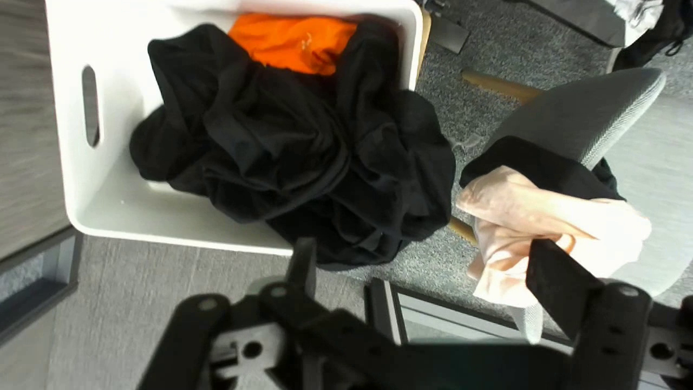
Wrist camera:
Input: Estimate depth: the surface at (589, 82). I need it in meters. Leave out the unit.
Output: 0.638
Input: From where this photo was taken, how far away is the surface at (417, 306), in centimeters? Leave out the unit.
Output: 134.7
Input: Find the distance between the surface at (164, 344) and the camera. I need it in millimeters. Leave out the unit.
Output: 92
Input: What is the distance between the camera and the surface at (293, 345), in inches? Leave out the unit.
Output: 4.0
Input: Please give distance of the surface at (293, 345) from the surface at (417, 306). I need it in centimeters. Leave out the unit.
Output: 131.2
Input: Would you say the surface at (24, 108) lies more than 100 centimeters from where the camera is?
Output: no
